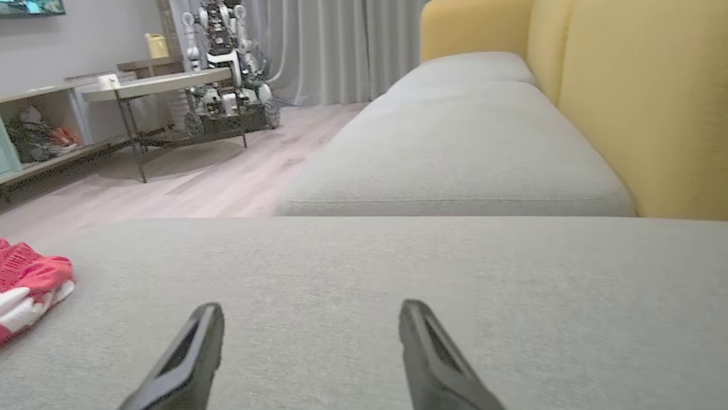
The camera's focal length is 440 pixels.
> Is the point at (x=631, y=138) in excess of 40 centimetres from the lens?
yes
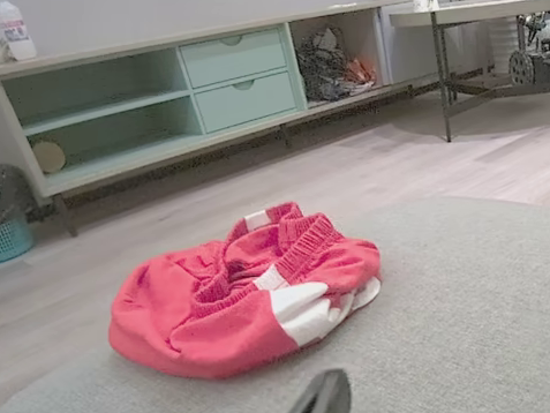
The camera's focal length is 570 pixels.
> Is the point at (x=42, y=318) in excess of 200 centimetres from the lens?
no
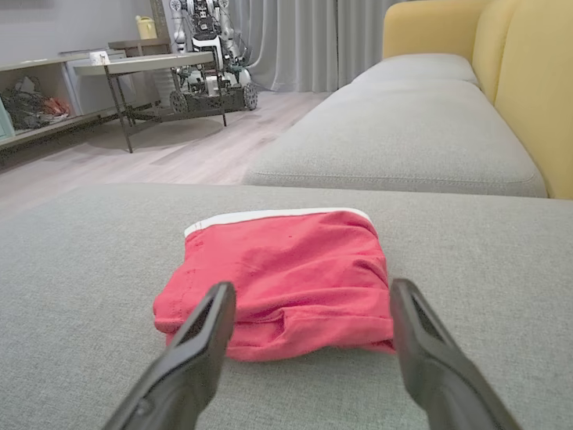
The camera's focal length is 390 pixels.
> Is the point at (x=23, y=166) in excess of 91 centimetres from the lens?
yes
